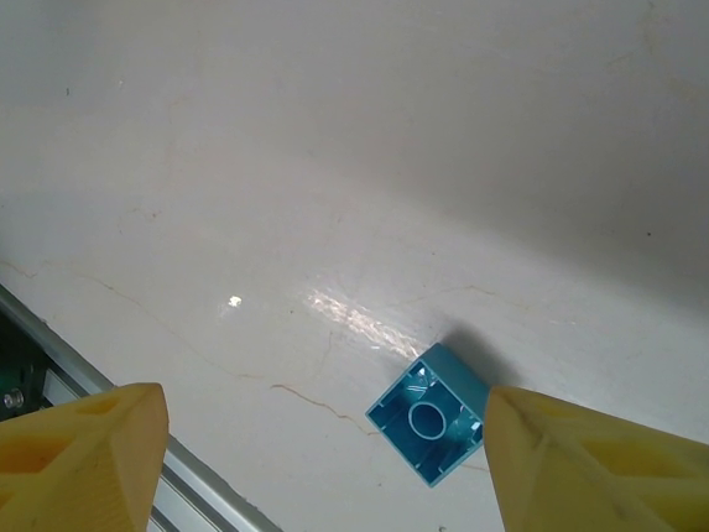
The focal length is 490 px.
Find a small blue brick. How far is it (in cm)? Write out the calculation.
Position in the image: (427, 413)
Opposite edges: (398, 452), (475, 375)
Apparent span = √((475 - 398)² + (452 - 375)²) = 109 px
Real span ≈ 3.7 cm
Depth = focal length × real span / apparent span = 490 × 3.7 / 109 = 16.6 cm
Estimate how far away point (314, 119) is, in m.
0.198
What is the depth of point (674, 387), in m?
0.140
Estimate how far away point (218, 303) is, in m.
0.233
